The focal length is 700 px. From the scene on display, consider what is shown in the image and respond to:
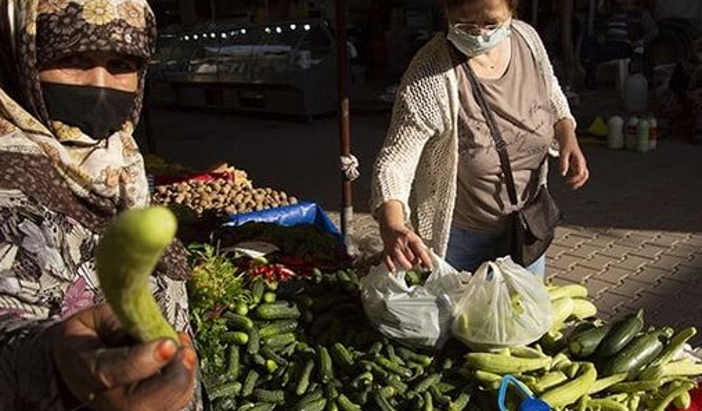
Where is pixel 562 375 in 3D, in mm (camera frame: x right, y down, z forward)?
(787, 632, 2576)

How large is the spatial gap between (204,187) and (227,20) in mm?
10995

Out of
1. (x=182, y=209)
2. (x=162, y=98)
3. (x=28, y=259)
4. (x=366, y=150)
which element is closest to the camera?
(x=28, y=259)

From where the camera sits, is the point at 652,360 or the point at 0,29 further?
the point at 652,360

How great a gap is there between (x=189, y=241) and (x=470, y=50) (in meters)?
2.40

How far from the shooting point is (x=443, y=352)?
2.73m

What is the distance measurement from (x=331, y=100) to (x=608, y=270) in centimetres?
682

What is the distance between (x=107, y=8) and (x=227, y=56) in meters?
10.7

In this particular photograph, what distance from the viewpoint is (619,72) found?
11.5 meters

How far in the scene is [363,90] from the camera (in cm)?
1368

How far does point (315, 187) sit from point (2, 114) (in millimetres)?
6588

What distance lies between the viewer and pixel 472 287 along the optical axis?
263 centimetres

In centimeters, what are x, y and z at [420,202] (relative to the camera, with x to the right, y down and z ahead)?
(30, -1, 297)

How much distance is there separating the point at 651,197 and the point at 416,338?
5.30m

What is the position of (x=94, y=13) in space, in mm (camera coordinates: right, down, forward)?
(-514, -386, 1406)

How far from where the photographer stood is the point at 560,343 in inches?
112

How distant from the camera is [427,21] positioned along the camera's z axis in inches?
594

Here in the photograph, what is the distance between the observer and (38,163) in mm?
1332

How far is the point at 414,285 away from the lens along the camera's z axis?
9.06 ft

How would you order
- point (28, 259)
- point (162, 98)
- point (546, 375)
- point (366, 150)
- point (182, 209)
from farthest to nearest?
point (162, 98), point (366, 150), point (182, 209), point (546, 375), point (28, 259)

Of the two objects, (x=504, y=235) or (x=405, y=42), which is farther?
(x=405, y=42)

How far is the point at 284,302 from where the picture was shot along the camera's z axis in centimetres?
292

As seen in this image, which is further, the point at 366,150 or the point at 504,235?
the point at 366,150
